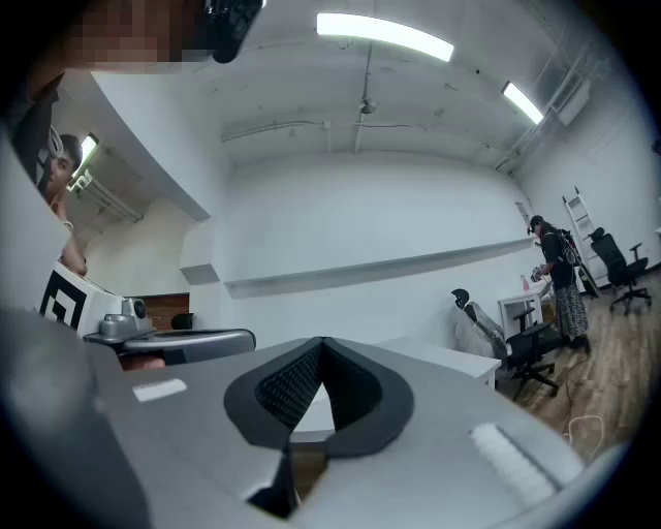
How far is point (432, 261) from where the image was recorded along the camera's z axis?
159.5 centimetres

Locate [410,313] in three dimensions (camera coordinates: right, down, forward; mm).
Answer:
(820, 519, 1437)

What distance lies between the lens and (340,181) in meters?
1.727

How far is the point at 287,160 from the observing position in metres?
1.828

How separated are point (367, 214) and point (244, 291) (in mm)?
1528

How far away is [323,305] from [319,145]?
198.2 cm

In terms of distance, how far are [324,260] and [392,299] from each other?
0.784m

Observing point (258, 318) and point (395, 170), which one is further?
point (395, 170)

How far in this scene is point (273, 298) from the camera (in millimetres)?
1478

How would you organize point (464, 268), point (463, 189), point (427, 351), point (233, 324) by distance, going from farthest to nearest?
point (463, 189) → point (464, 268) → point (233, 324) → point (427, 351)

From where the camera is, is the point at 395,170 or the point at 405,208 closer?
the point at 405,208

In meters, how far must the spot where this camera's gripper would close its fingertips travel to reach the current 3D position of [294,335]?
1.461

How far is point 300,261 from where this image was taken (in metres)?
1.423

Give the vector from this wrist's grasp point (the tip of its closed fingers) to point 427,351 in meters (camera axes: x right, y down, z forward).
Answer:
(0.624, 0.513, 0.708)

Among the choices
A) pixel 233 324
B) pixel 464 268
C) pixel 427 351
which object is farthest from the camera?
pixel 464 268

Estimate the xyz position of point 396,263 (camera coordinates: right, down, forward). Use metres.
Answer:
(0.708, 0.016, 1.587)

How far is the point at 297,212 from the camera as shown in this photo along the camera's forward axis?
158.3 cm

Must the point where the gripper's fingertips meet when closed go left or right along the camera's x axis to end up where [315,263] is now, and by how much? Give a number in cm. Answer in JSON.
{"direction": "left", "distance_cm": 12.3}

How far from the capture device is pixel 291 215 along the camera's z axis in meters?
1.570

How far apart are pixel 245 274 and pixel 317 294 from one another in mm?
724

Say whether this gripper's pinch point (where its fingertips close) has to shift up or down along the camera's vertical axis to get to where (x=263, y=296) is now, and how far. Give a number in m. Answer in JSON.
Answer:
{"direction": "down", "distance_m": 0.285}

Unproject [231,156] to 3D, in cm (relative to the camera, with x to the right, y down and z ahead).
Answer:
(-131.6, -142.8, 165.7)

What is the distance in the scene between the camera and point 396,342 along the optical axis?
123.1 cm

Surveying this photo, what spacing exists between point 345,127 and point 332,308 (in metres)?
2.129

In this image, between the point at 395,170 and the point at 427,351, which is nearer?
the point at 427,351

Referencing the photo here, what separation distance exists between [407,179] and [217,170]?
2.346 m

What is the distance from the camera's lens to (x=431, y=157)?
196.9 centimetres
